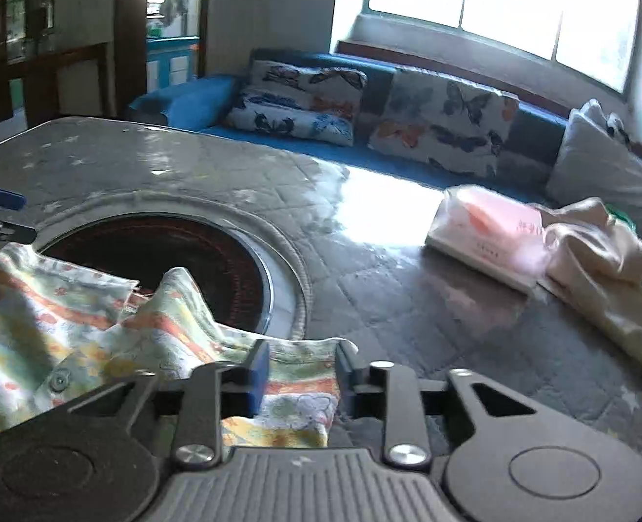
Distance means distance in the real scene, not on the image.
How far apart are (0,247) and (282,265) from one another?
0.296 metres

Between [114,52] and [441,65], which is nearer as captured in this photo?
[441,65]

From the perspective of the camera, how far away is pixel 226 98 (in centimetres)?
161.9

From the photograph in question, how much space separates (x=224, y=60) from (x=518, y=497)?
2.283 meters

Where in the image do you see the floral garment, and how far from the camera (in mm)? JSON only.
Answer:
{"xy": [57, 328], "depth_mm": 204}

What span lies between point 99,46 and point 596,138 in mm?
3205

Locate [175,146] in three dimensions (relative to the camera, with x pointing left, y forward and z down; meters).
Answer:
(0.217, 0.494, -0.173)

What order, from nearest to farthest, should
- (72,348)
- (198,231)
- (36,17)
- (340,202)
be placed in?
(72,348) → (198,231) → (340,202) → (36,17)

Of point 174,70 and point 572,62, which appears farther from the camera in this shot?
point 174,70

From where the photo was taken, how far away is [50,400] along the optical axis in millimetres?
159

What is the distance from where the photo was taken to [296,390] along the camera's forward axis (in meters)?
0.199

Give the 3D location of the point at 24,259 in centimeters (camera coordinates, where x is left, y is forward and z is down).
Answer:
(26.9, 24.8, -0.1)

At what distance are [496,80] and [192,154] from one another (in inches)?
76.84

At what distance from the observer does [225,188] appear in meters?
0.401

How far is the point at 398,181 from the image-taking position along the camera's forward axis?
47.8cm

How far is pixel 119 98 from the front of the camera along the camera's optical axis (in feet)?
7.408

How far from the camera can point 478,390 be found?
3.25 inches

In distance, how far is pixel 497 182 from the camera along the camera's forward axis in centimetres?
151.1
